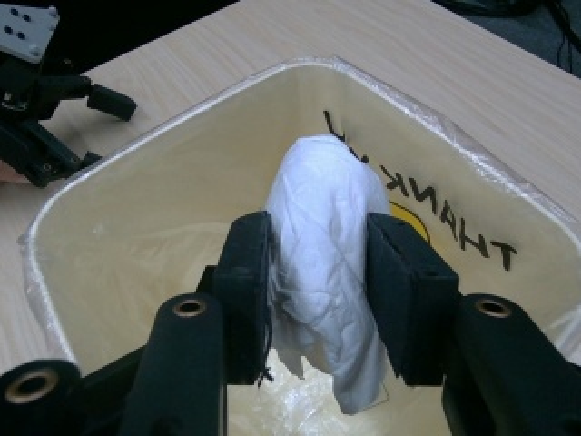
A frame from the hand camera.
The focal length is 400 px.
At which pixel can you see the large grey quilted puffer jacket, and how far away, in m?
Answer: The camera can't see the large grey quilted puffer jacket from here.
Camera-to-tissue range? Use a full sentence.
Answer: The range from the camera to the tissue is 0.094 metres.
